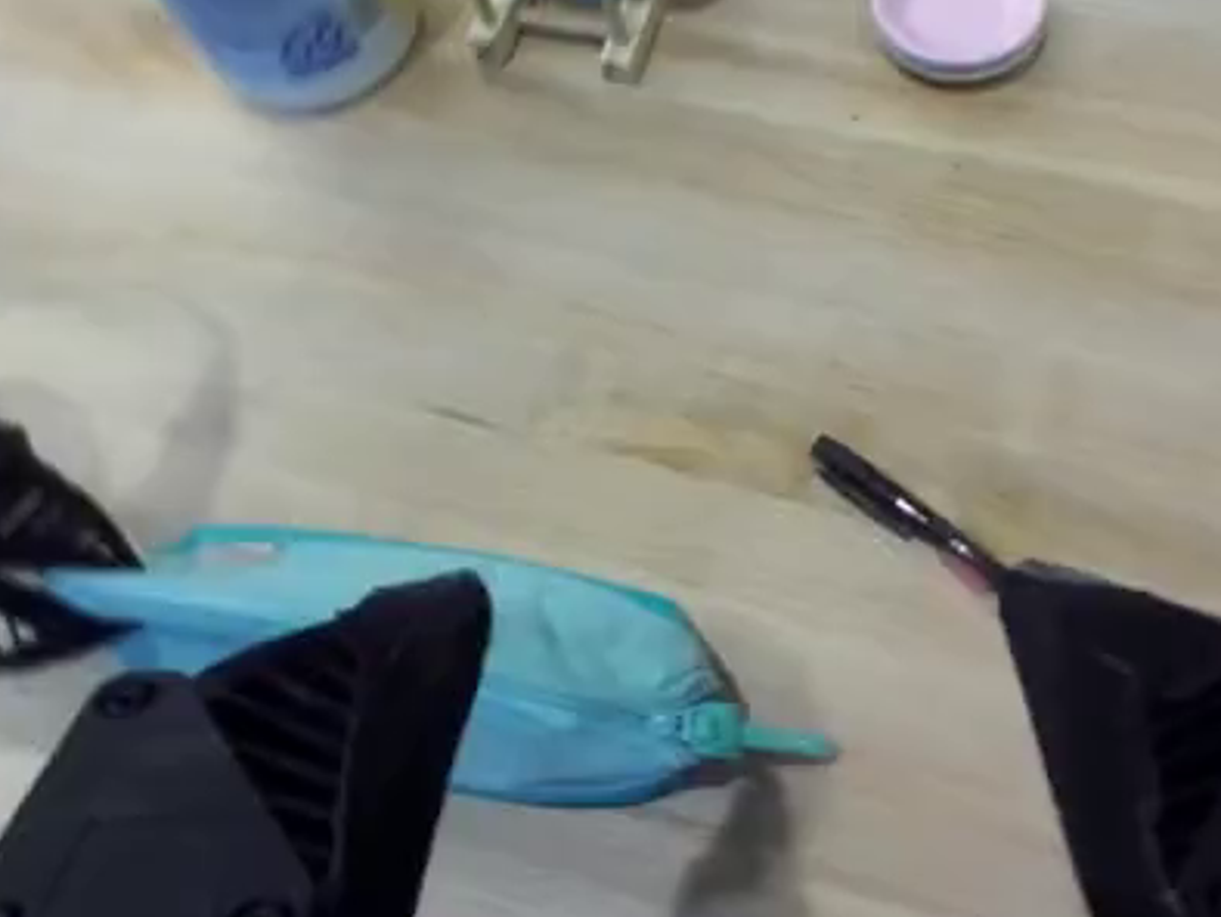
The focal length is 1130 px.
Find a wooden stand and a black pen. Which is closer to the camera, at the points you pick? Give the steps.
Wooden stand: at (509, 17), depth ≈ 55.2 cm
Black pen: at (859, 481), depth ≈ 44.9 cm
Comparison: 44.9 < 55.2
Closer: black pen
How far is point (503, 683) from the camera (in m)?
0.348
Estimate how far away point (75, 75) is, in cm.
58.2
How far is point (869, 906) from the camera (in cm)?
40.0
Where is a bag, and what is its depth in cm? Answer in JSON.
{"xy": [612, 710], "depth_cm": 35.3}
